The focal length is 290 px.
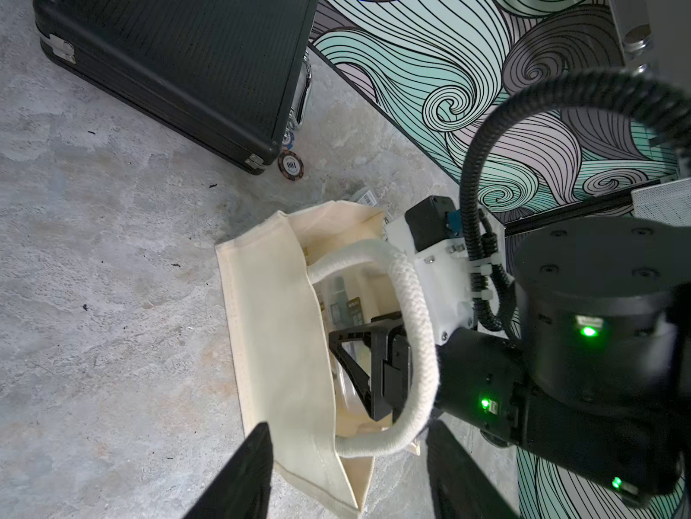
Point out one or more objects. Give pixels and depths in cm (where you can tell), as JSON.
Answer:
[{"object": "poker chip", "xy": [291, 165], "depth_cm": 42.2}, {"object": "bag", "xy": [272, 315], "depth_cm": 27.1}, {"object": "flat black hard case", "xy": [191, 67], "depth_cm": 29.5}, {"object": "rope handle", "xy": [411, 315]}]

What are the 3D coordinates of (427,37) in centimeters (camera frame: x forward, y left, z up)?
(50.4, -14.2, 35.8)

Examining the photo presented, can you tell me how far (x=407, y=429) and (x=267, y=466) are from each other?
7.2 cm

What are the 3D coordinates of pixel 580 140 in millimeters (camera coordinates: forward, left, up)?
(634, -519, 246)

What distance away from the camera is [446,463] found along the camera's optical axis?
0.242ft

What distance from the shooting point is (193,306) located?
0.30m

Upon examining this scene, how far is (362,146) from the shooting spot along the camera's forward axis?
53.5 centimetres

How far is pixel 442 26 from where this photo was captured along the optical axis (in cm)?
48.6

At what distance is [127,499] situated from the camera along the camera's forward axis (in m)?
0.24

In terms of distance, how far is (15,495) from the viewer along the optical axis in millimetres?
206

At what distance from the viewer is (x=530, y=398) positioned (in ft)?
0.50

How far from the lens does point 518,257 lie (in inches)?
5.03

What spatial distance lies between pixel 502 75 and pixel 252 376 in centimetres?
63.1

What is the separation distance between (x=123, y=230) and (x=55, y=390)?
132 millimetres

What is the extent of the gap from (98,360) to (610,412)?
1.134ft

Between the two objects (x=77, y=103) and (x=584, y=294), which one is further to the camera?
(x=77, y=103)

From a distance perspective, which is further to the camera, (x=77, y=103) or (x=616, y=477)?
(x=77, y=103)

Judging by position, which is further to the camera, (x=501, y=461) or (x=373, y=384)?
(x=501, y=461)
